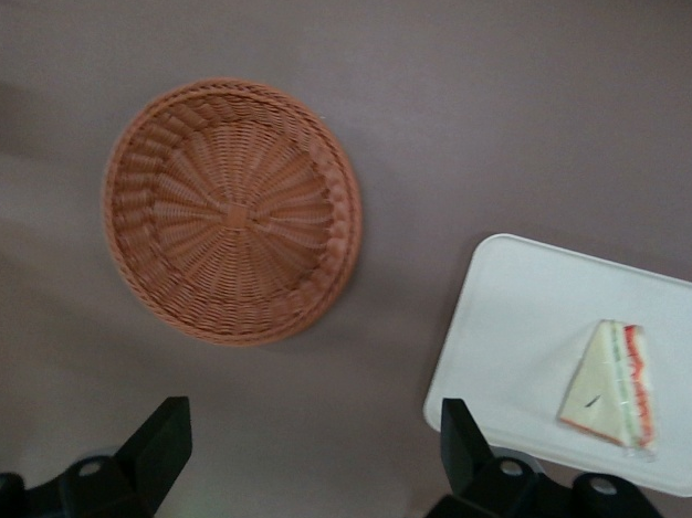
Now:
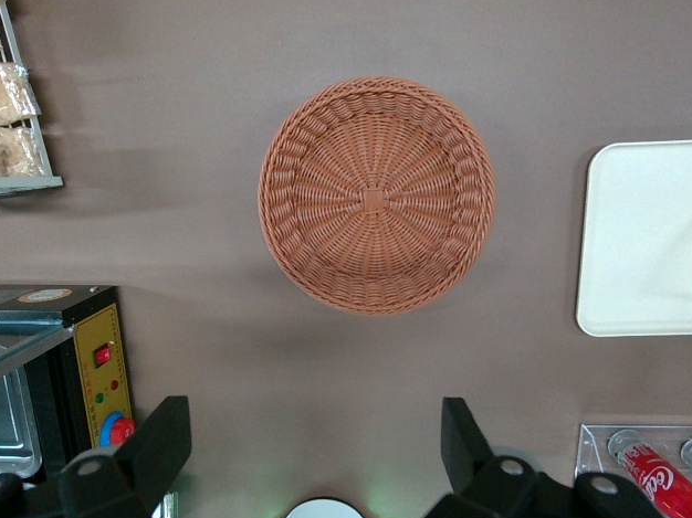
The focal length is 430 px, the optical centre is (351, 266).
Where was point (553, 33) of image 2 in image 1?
[472, 99]
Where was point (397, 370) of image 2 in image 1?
[225, 405]
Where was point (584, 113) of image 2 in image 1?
[484, 192]
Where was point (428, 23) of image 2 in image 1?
[345, 47]
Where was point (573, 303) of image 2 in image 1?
[425, 387]
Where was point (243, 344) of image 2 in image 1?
[67, 328]
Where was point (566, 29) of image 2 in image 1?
[486, 98]
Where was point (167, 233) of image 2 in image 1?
[12, 184]
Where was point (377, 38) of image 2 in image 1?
[288, 45]
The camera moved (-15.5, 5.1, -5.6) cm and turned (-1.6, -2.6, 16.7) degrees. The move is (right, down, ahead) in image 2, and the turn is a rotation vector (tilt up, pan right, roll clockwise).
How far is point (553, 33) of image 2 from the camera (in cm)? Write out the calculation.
Same point in image 1: (472, 99)
Lens distortion: small
With the camera's turn undone = (472, 99) rotated by (1.6, 2.6, -16.7) degrees = (438, 52)
Parallax in x = 438 - 553 = -115 px
Pixels from centre = 438 - 351 = 87 px
Depth = (focal length * move right - pixels from centre * move ahead) / parallax = (430 * (-15.5) - 87 * (-5.6)) / (-115) = (-6665 - (-487.2)) / (-115) = -6177.8 / (-115) = 53.7 cm
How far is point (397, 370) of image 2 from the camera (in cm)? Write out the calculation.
Same point in image 1: (225, 405)
Lens distortion: small
With the camera's turn undone = (225, 405) rotated by (1.6, 2.6, -16.7) degrees = (289, 418)
Parallax in x = 289 - 397 = -108 px
Pixels from centre = 289 - 351 = -62 px
Depth = (focal length * move right - pixels from centre * move ahead) / parallax = (430 * (-15.5) - (-62) * (-5.6)) / (-108) = (-6665 - 347.2) / (-108) = -7012.2 / (-108) = 64.9 cm
